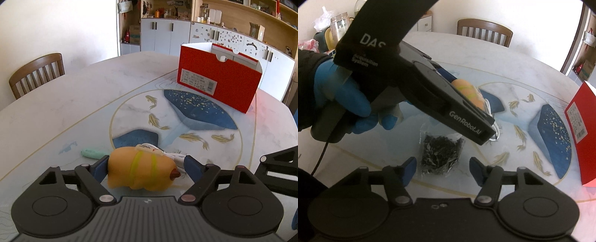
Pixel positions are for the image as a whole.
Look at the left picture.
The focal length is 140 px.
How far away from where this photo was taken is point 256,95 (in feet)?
1.20

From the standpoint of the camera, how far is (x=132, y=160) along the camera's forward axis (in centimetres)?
13.0

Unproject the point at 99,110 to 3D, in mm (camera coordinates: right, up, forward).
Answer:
(-96, 31, 270)

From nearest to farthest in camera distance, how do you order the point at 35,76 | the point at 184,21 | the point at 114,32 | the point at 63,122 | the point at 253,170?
the point at 253,170
the point at 63,122
the point at 35,76
the point at 114,32
the point at 184,21

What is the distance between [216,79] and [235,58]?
271 mm

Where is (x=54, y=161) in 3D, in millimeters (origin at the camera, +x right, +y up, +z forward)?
(-142, -54, 175)

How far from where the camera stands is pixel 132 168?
0.13m

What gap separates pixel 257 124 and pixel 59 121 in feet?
1.40

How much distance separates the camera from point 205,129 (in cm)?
23.6

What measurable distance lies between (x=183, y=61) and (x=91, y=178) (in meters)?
0.33

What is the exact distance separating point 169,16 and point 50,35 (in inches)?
80.78

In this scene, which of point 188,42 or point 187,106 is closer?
point 187,106

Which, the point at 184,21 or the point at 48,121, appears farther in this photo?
the point at 184,21

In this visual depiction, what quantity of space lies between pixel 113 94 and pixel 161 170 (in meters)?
0.24

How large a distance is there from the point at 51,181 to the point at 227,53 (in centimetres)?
61.0

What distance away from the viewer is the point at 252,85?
230 millimetres

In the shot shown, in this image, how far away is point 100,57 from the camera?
44.78 inches

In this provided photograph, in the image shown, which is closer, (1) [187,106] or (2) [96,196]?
(2) [96,196]

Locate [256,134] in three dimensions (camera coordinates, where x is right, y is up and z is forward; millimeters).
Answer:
(226, -17, 229)

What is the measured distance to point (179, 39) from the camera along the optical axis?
1.88 metres

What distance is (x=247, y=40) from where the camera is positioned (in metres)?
1.23

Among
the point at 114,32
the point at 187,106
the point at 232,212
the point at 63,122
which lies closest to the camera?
the point at 232,212

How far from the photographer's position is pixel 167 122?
0.24 metres
